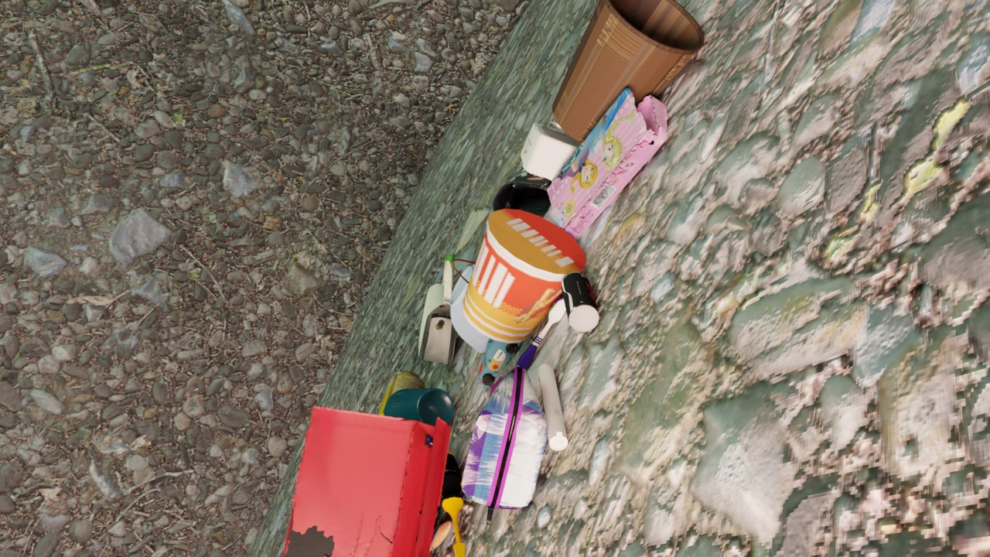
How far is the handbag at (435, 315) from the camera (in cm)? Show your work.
Edges: (448, 254), (442, 363)
Real size ≈ 18.5 cm
Size in the image = √((448 − 442)² + (363 − 254)²) = 109 px
Focal length ≈ 710 px
Depth = focal length × real size / size in the image = 710 × 18.5 / 109 = 120.5 cm
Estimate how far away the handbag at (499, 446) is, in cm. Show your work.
Edges: (523, 369), (490, 509)
Real size ≈ 14.7 cm
Size in the image = √((523 − 490)² + (509 − 369)²) = 144 px
Depth = focal length × real size / size in the image = 710 × 14.7 / 144 = 72.5 cm
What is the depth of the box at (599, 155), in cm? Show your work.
Edges: (657, 99), (558, 226)
Real size ≈ 19.6 cm
Size in the image = √((657 − 558)² + (226 − 99)²) = 161 px
Depth = focal length × real size / size in the image = 710 × 19.6 / 161 = 86.4 cm
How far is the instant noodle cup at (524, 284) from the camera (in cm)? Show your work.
Edges: (542, 217), (503, 342)
Real size ≈ 15.8 cm
Size in the image = √((542 − 503)² + (342 − 217)²) = 131 px
Depth = focal length × real size / size in the image = 710 × 15.8 / 131 = 85.6 cm
